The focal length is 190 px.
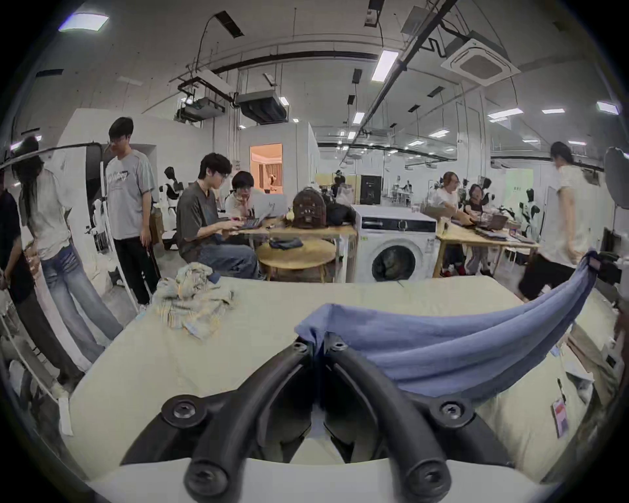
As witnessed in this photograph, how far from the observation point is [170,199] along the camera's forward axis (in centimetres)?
265.2

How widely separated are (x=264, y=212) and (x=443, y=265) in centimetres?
206.8

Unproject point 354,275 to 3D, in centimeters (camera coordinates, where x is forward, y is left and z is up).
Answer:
(135.6, -29.3, -17.5)

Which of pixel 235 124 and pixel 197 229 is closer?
pixel 197 229

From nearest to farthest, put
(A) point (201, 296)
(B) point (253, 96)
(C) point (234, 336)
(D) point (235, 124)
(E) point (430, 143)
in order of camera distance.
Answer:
(C) point (234, 336) < (A) point (201, 296) < (B) point (253, 96) < (D) point (235, 124) < (E) point (430, 143)

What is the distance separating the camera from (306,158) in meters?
5.43

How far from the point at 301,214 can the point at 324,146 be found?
6.84 meters

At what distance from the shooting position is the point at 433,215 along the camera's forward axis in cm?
127.2

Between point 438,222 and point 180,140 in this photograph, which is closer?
point 438,222

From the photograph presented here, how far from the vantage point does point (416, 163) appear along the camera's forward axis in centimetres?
636.4

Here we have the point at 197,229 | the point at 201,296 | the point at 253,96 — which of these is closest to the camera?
the point at 201,296

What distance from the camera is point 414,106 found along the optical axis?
5.25 metres

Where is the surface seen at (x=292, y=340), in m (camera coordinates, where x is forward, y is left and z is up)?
(0.561, 0.074, -0.287)

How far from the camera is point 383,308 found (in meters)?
0.72

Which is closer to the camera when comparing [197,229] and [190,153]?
[197,229]

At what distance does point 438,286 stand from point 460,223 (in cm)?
121.1

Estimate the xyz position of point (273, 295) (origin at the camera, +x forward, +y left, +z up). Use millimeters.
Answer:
(812, 186, -196)

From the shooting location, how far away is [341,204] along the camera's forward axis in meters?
1.36

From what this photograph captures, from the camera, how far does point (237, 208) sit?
65.25 inches

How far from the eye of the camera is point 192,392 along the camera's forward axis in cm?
32.6

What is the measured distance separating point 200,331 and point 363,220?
1.08 m

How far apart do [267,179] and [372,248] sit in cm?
546.9

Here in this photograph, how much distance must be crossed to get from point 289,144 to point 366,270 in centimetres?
541.2
